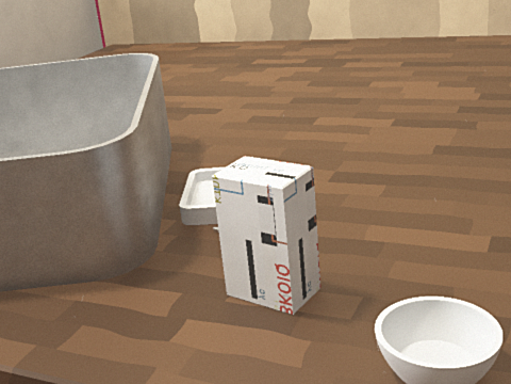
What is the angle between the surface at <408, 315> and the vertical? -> 17 deg
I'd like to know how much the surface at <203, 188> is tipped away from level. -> 0 deg
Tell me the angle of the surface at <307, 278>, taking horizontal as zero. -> 90 deg
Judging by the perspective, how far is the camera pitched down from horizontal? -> 23 deg
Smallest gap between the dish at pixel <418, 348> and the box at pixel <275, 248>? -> 2.0 inches
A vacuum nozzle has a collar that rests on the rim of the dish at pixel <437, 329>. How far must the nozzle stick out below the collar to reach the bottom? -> 0.7 inches
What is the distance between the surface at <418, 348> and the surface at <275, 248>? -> 3.1 inches
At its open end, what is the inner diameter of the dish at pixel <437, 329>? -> 1.8 inches
